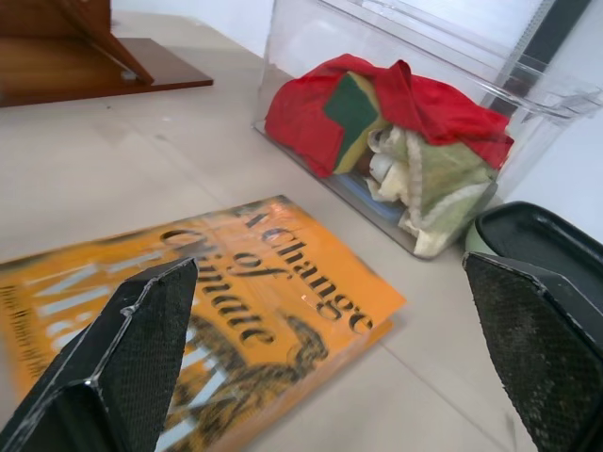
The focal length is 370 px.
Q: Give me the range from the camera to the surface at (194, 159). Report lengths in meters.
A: 0.403 m
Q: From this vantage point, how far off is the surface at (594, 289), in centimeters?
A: 37.5 cm
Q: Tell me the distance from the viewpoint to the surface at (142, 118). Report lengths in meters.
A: 0.440 m
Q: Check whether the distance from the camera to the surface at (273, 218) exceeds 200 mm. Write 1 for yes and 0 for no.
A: 1
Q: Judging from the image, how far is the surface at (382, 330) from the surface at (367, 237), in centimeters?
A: 11.5 cm
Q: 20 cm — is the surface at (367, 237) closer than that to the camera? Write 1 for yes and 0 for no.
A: 0
